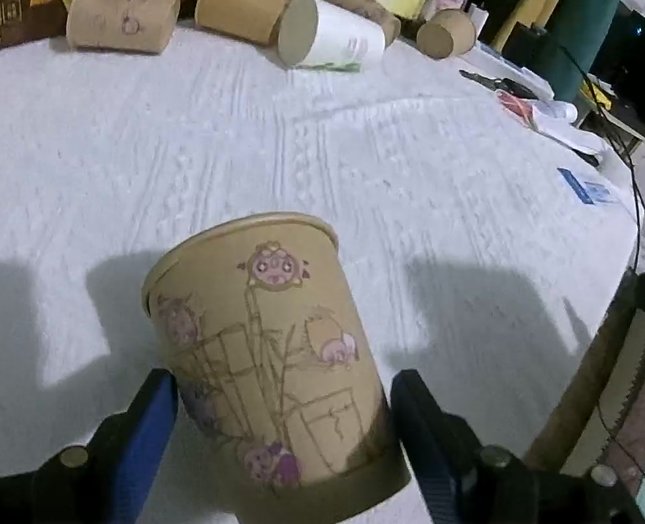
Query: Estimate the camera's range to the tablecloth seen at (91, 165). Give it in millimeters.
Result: 202 millimeters.
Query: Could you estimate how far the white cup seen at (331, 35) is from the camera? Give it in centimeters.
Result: 31.3 centimeters.
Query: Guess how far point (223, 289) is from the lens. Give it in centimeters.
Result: 10.0 centimeters.
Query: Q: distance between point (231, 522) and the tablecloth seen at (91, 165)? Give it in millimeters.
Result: 201 millimeters.
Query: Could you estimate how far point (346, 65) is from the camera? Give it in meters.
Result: 0.355 meters.
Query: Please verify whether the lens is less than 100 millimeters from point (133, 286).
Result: Nope.
